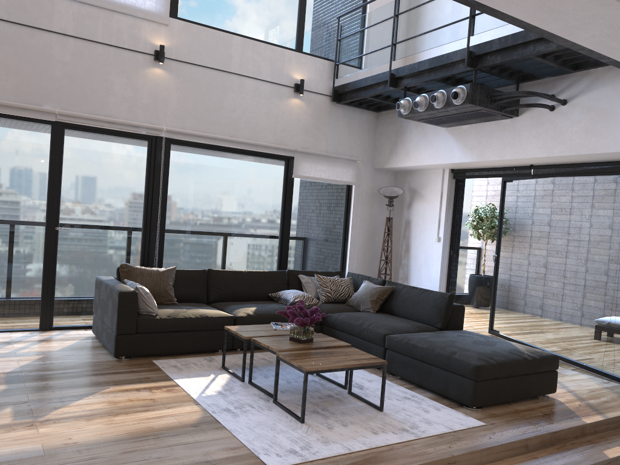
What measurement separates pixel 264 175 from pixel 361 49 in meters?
1.88

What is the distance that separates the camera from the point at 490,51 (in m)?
4.78

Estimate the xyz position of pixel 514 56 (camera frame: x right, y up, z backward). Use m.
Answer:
(1.76, 1.59, -4.61)

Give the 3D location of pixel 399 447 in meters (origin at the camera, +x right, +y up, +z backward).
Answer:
(0.52, -1.20, -3.12)

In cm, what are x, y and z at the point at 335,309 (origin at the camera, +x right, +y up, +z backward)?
(26, -73, -565)

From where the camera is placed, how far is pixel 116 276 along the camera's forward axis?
514 centimetres

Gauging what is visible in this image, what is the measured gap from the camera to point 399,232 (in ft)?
24.1

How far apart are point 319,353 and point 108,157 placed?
10.6ft

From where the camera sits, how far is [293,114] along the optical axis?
21.4 ft

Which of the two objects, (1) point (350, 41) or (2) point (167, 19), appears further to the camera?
(1) point (350, 41)

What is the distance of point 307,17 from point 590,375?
513cm

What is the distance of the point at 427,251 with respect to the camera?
687cm

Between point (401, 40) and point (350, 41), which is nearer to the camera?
point (401, 40)

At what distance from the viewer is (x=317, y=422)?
3.39m

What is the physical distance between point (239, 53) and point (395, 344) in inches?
147

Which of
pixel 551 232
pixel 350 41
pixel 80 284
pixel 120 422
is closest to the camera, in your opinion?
pixel 120 422

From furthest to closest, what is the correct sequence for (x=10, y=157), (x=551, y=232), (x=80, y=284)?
(x=551, y=232), (x=80, y=284), (x=10, y=157)

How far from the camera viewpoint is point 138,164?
568cm

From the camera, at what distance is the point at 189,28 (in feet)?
19.0

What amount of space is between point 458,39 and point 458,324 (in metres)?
2.70

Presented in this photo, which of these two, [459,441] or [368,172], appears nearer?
[459,441]

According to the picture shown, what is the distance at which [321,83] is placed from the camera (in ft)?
22.1

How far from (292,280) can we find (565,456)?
11.1ft
